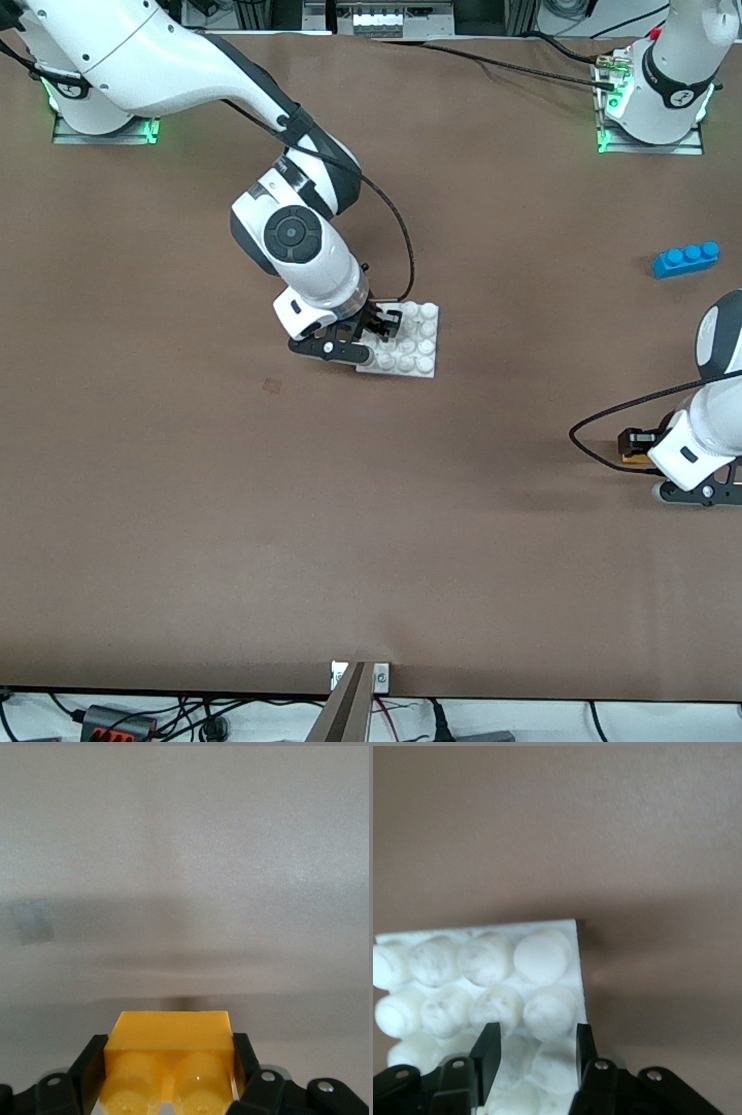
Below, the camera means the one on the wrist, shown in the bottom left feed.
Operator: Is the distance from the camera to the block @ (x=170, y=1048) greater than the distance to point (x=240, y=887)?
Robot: no
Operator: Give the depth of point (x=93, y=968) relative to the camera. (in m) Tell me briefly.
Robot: Measured from the camera, point (x=93, y=968) is 0.21 m away.
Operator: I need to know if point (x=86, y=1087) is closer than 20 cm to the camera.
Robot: yes
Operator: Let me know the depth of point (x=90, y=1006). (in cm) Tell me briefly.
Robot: Point (x=90, y=1006) appears at a camera distance of 21 cm.
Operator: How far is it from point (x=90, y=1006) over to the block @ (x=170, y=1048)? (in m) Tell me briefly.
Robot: Measured in 3D, the distance from point (x=90, y=1006) to the block @ (x=170, y=1048) is 0.10 m.
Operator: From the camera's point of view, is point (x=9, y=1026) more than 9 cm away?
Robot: yes
